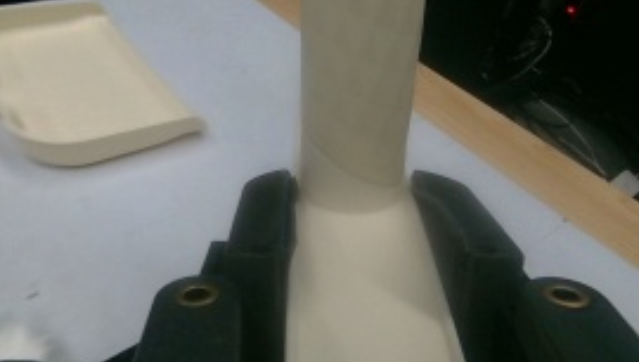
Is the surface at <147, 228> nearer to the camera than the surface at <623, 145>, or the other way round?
surface at <147, 228>
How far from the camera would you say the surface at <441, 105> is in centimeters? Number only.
42.1
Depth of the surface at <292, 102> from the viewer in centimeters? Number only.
36.5
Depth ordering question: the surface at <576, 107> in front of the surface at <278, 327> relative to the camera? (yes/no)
No.
